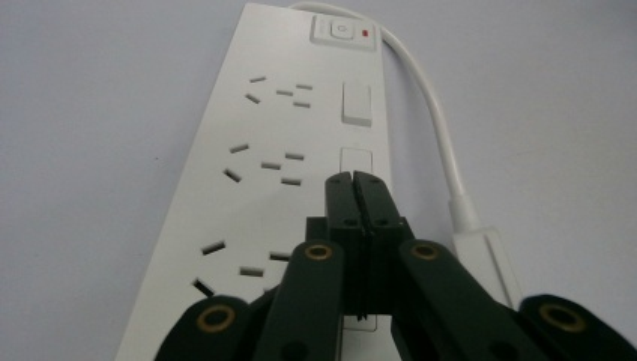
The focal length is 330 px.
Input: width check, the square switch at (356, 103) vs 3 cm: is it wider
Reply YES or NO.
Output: NO
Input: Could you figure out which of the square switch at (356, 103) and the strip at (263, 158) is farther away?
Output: square switch
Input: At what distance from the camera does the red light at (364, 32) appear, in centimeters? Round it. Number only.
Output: 19
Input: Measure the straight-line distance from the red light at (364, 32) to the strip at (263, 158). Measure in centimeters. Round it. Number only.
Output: 11
